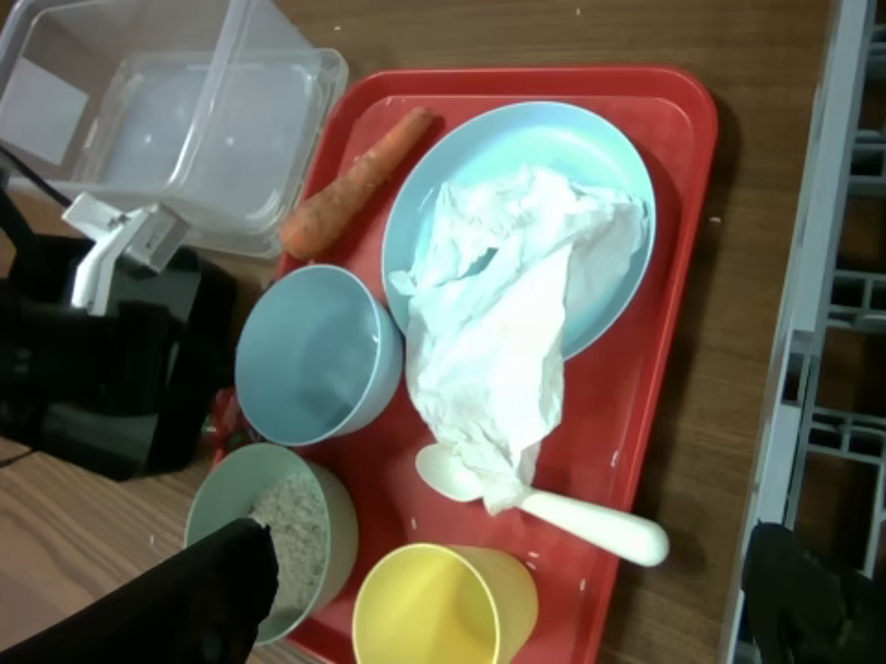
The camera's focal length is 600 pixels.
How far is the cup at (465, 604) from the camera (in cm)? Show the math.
Real span ~ 9.1 cm
Edges: (357, 604), (536, 604)
Span in pixels = 536 - 357 = 179 px
Distance = focal length * real span / span in pixels = 600 * 9.1 / 179 = 30.5 cm
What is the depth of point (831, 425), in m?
0.288
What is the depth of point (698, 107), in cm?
35.9
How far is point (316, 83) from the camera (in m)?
0.499
